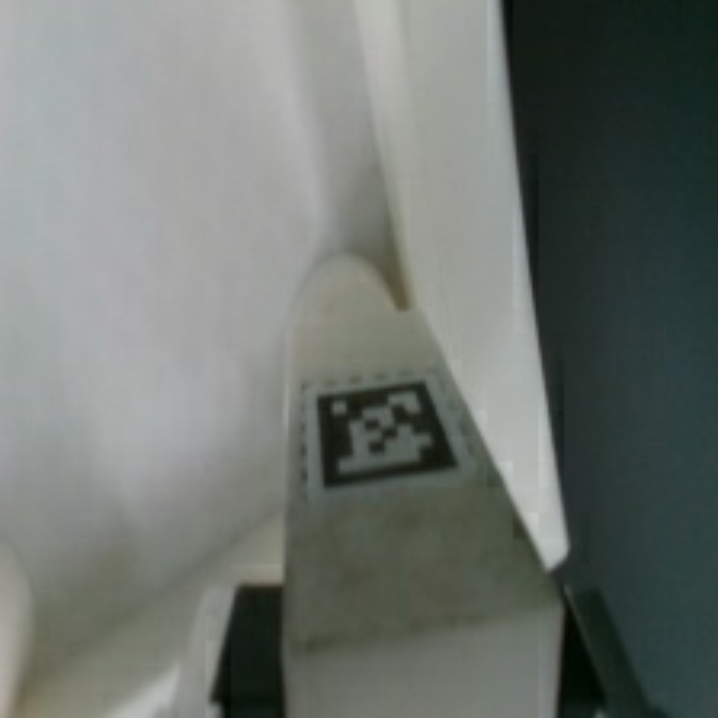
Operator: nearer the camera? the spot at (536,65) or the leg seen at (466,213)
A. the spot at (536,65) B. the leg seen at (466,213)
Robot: B
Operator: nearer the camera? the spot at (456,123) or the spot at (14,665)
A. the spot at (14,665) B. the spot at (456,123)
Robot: B
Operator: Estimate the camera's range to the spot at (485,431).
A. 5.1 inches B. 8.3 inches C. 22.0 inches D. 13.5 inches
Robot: A
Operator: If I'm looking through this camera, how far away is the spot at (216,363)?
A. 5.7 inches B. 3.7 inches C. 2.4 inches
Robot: A
